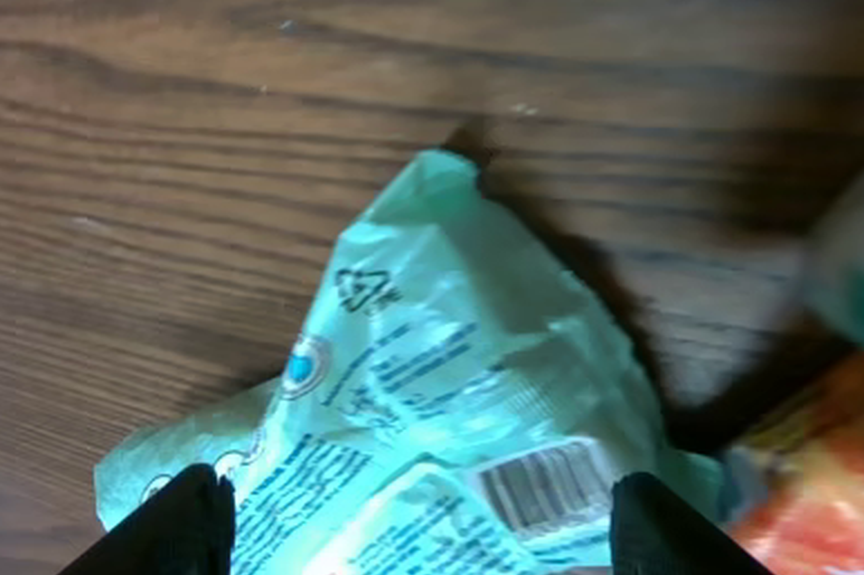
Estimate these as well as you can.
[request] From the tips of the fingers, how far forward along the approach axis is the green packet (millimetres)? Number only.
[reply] 29
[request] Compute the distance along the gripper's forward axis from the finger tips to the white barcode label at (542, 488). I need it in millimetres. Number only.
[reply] 22
